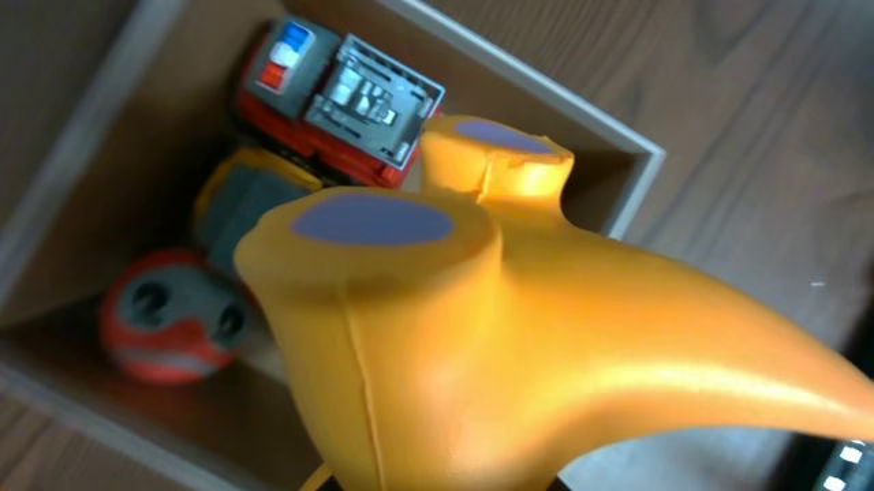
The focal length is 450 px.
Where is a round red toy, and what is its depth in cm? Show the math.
Pixel: (165, 325)
Edge pixels: (122, 277), (220, 367)
Size in the image = √((220 - 122)² + (367 - 277)²) = 133 px
Physical size ≈ 5.3 cm
Depth = focal length × physical size / size in the image = 450 × 5.3 / 133 = 17.9 cm
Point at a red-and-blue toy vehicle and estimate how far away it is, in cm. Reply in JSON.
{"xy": [335, 101], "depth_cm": 17.6}
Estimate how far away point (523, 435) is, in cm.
6.4
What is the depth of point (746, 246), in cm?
27.3
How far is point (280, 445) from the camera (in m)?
0.195
